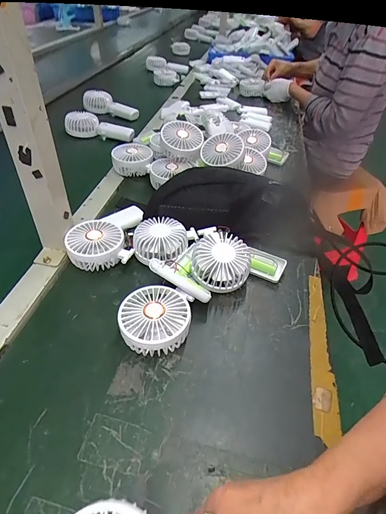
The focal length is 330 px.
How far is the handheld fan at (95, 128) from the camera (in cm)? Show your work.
Edge pixels: (64, 123), (133, 129)
Real size: about 18.5 cm
Size in pixels = sqrt((133 - 64)^2 + (129 - 123)^2) = 69 px
Distance = focal length * real size / size in pixels = 330 * 18.5 / 69 = 88.5 cm
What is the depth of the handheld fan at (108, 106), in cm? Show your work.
Edge pixels: (82, 98), (138, 110)
Real size: about 17.4 cm
Size in pixels = sqrt((138 - 82)^2 + (110 - 98)^2) = 57 px
Distance = focal length * real size / size in pixels = 330 * 17.4 / 57 = 100.7 cm
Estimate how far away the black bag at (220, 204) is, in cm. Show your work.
Edge pixels: (152, 193), (315, 236)
Real size: about 30.5 cm
Size in pixels = sqrt((315 - 152)^2 + (236 - 193)^2) = 169 px
Distance = focal length * real size / size in pixels = 330 * 30.5 / 169 = 59.6 cm
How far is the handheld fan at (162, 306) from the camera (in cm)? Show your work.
Edge pixels: (186, 277), (135, 352)
Real size: about 11.9 cm
Size in pixels = sqrt((186 - 135)^2 + (352 - 277)^2) = 91 px
Distance = focal length * real size / size in pixels = 330 * 11.9 / 91 = 43.2 cm
